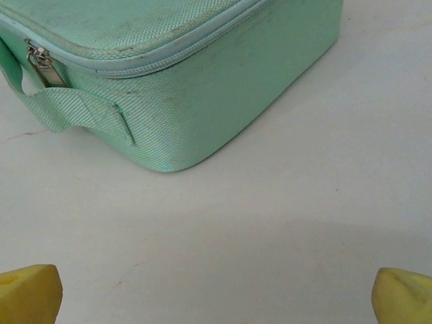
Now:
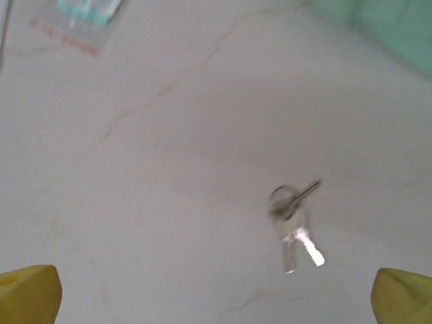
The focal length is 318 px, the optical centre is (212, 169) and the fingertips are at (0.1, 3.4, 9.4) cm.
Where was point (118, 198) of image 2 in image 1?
out of view
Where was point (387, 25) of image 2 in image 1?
[92, 126]
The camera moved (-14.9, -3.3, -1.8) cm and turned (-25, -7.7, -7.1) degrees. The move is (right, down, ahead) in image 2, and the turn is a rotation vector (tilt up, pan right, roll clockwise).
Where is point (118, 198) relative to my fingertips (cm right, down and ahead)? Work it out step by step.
In image 1: out of view, so can't triangulate
Depth ≈ 23.6 cm
Right of the camera = (x − centre x) × depth / focal length = (118 − 212) × 23.6 / 318 = -7.0 cm
Down from the camera = (y − centre y) × depth / focal length = (198 − 169) × 23.6 / 318 = 2.2 cm
From the fingertips = (right, down, depth) − fingertips = (-7.0, 2.2, 23.6) − (0.1, 3.4, 9.4) = (-7.1, -1.2, 14.2) cm
Would closing now pinch that exact spot? no
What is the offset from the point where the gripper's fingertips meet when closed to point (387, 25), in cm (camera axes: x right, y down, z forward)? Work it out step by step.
In image 1: (92, 126)
Lens distortion: small
Without the rotation = (92, 126) rotated by (25, 7.7, 7.1) degrees = (139, -44)
Disparity in x = 139 − 387 = -248 px
Pixels from centre = 139 − 212 = -73 px
Depth = (focal length × move right − pixels from centre × move ahead) / disparity = (318 × (-14.9) − (-73) × (-1.8)) / (-248) = (-4738.2 − 131.4) / (-248) = -4869.6 / (-248) = 19.6 cm
Right of the camera ≈ 10.9 cm
Down from the camera ≈ -9.0 cm
From the fingertips = (right, down, depth) − fingertips = (10.9, -9.0, 19.6) − (0.1, 3.4, 9.4) = (10.8, -12.4, 10.2) cm
Would closing now pinch that exact spot? no
